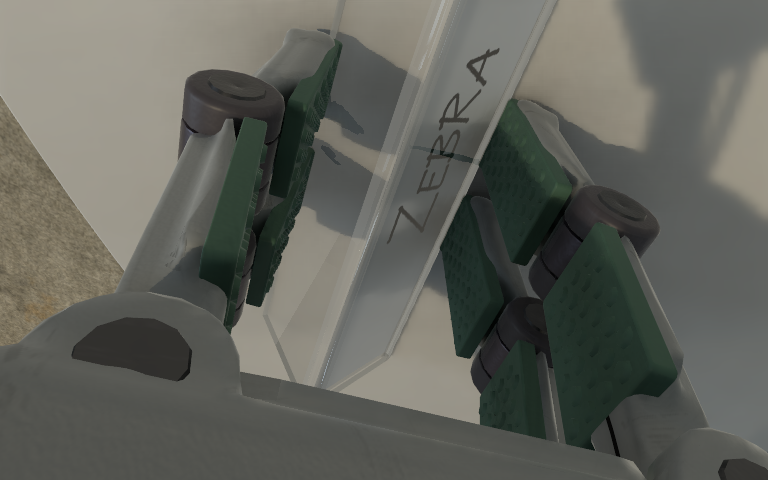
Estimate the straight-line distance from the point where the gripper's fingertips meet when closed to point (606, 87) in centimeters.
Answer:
5.9

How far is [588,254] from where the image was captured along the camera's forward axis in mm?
84

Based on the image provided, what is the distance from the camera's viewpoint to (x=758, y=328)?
6.40 inches

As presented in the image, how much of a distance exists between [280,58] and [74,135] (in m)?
0.09

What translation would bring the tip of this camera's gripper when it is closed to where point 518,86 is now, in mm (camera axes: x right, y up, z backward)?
(32, 26, -3)

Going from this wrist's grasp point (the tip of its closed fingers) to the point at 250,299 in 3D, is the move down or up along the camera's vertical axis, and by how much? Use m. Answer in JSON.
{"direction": "down", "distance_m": 0.027}

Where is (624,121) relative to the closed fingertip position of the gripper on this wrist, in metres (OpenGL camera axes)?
(0.060, 0.017, -0.005)

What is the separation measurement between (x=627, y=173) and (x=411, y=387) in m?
0.11

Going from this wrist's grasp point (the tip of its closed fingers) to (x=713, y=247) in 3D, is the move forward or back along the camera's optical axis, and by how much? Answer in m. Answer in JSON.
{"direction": "forward", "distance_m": 0.021}

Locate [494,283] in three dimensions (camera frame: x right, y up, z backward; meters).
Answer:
(0.025, -0.010, -0.117)

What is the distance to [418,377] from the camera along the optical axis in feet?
0.64

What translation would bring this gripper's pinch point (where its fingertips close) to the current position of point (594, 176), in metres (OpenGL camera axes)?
(0.056, 0.004, -0.014)

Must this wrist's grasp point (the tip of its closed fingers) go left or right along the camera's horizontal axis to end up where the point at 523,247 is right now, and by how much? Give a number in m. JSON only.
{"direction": "right", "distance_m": 0.025}

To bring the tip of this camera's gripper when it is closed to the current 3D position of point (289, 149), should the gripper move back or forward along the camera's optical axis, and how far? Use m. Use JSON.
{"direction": "back", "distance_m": 0.036}

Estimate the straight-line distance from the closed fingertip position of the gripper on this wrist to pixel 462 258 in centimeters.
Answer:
2.6

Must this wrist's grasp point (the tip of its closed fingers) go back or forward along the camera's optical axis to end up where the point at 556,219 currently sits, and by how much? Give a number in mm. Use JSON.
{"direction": "back", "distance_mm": 22}

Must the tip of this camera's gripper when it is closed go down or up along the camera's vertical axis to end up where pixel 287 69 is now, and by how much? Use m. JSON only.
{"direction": "up", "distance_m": 0.019}

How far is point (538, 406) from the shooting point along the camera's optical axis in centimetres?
9.0

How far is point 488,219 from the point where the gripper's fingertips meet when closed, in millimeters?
28

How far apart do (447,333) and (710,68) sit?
110 mm
